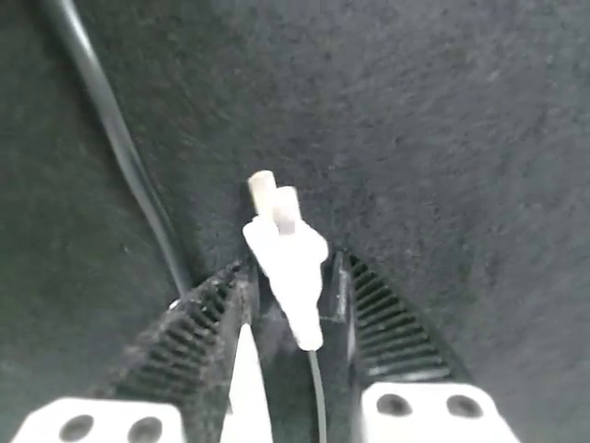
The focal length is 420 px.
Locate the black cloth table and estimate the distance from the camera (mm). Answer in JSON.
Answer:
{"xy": [461, 121], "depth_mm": 109}

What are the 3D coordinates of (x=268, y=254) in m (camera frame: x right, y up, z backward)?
(-0.006, -0.010, -0.113)

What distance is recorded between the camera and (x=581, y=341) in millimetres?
138

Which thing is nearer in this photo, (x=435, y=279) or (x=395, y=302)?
(x=395, y=302)

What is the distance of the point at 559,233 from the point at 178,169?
4.33 inches

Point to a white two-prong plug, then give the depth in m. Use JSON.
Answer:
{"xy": [288, 257], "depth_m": 0.113}

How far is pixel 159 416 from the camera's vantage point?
0.072 metres

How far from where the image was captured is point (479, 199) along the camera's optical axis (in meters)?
0.117

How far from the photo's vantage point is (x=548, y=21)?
4.09 inches

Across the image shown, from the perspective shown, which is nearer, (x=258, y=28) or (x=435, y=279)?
(x=258, y=28)

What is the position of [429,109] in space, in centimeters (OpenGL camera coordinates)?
(3.6, 2.7, -10.7)

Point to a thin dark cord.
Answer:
(315,382)

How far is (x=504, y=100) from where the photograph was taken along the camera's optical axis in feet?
0.357

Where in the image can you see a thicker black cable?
(121, 149)

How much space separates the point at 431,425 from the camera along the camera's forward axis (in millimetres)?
71

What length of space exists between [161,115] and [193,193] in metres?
0.020

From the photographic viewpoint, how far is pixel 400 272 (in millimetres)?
122

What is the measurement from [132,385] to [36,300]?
49 millimetres

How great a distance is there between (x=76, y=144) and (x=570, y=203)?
134mm

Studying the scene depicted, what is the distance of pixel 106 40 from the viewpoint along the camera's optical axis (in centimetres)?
9.5
